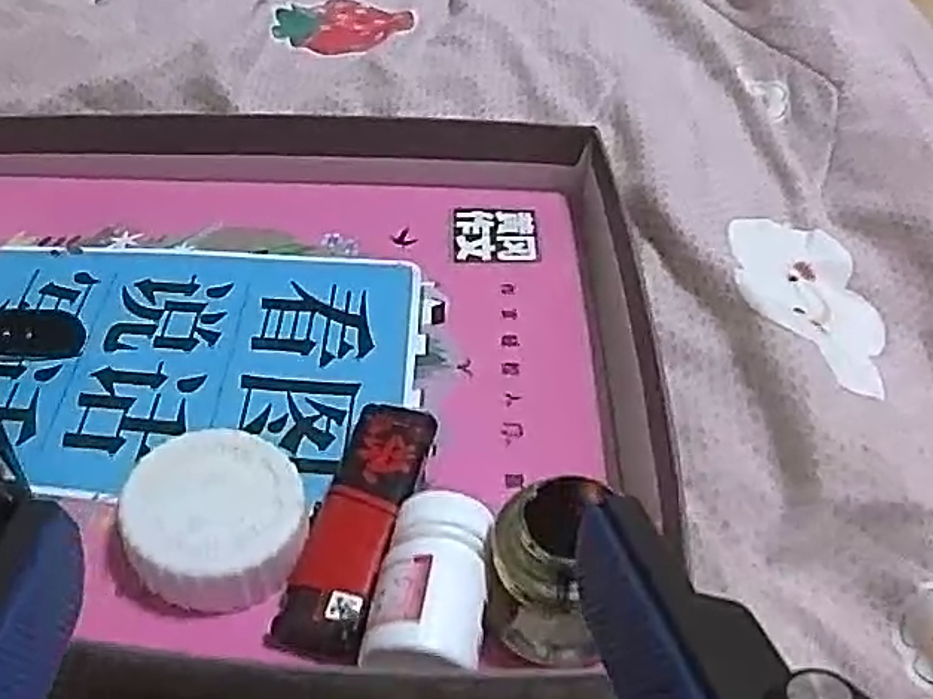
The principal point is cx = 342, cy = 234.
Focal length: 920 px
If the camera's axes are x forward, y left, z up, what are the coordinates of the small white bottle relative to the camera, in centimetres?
19.7, -2.1, -6.9
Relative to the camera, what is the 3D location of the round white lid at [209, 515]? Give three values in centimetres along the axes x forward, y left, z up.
22.5, 3.3, -6.0
